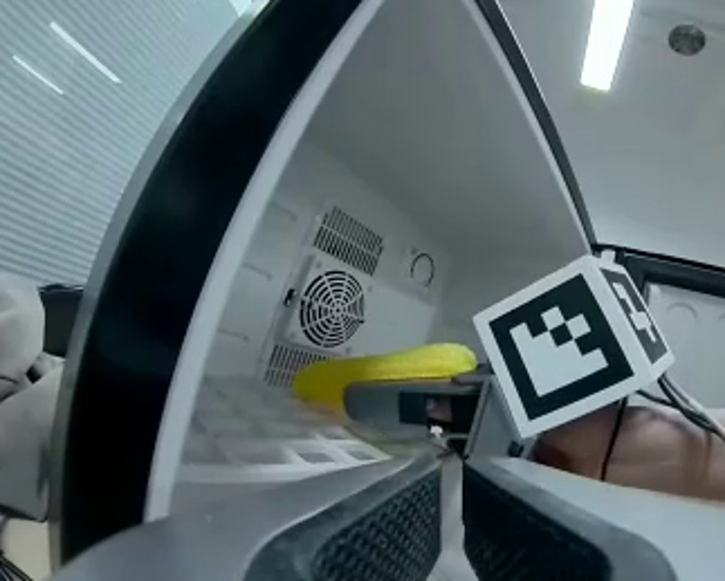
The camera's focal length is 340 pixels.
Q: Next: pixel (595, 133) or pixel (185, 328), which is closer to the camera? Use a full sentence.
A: For pixel (595, 133) versus pixel (185, 328), closer to the camera is pixel (185, 328).
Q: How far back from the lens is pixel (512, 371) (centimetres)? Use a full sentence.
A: Pixel (512, 371) appears at a camera distance of 14 cm.
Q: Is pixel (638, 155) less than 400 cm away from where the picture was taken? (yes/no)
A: yes
